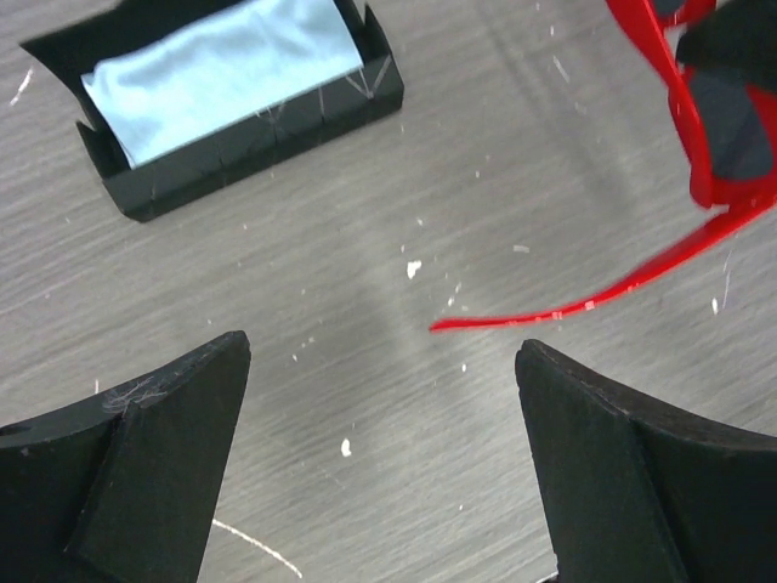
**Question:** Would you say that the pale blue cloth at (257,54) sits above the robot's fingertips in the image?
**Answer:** Yes.

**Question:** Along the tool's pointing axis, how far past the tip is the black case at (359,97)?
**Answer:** Approx. 0.152 m.

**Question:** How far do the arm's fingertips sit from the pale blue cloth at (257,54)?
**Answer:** 0.192 m from the fingertips.

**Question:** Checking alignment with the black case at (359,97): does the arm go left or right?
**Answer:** Left, I think.

